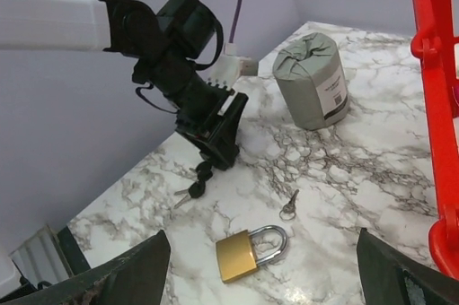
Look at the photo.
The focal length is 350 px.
Prompt: Estimate the actual length of the brass padlock.
A: 6.0 centimeters
B: 16.7 centimeters
C: 27.7 centimeters
D: 10.0 centimeters
Response: D

Prompt: Using depth, how far is the key at (197, 190) from the brass padlock at (234, 249)?
A: 10.1 centimeters
B: 6.5 centimeters
C: 15.8 centimeters
Response: C

Prompt: Compute the depth of the key at (197, 190) in camera coordinates.
A: 59.3 centimeters
B: 222.2 centimeters
C: 30.6 centimeters
D: 114.7 centimeters
Response: A

